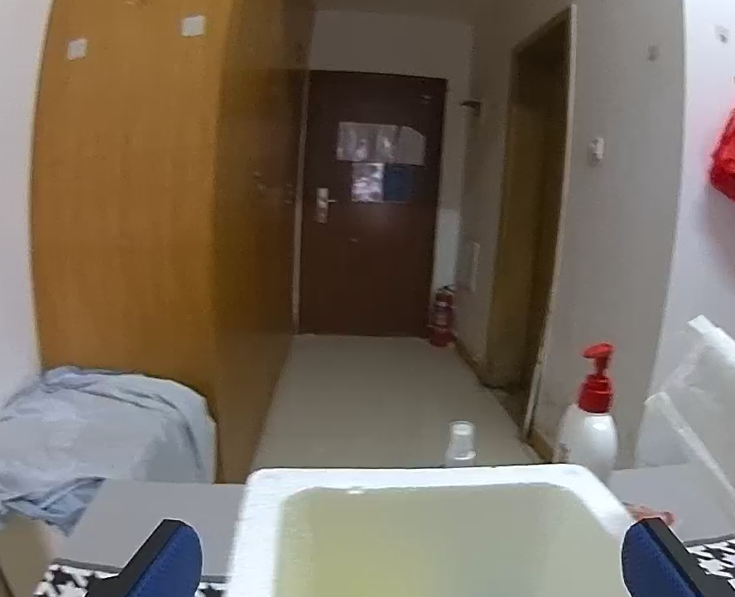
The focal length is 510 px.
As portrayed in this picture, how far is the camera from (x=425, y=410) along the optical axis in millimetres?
2624

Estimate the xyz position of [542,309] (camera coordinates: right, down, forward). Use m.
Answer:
(0.848, 0.042, 2.382)

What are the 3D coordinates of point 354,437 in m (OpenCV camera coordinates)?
(-0.063, 0.632, 2.276)

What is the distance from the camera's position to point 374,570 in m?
0.236

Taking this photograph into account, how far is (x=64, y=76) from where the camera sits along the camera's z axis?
1.192m

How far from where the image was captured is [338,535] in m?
0.231

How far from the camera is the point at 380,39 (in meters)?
3.624

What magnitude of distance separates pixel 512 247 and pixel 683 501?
243.4cm

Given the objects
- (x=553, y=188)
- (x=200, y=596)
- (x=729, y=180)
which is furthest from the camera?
(x=553, y=188)

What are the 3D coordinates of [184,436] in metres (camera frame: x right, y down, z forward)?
(-0.478, 0.340, 1.221)

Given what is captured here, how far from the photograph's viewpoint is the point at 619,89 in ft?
5.135

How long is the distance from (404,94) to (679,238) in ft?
9.443

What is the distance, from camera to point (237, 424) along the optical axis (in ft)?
5.641

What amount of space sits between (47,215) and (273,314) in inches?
59.70

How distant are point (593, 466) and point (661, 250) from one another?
123.9 cm

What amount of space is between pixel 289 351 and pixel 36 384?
2317 millimetres

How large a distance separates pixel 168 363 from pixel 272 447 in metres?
0.906

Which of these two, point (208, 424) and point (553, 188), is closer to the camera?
point (208, 424)

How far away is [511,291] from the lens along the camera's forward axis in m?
2.842

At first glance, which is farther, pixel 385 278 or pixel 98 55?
pixel 385 278

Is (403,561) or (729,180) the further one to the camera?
(729,180)

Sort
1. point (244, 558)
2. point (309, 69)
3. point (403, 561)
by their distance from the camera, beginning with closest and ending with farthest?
point (244, 558) < point (403, 561) < point (309, 69)

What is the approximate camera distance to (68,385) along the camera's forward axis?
127.8 cm
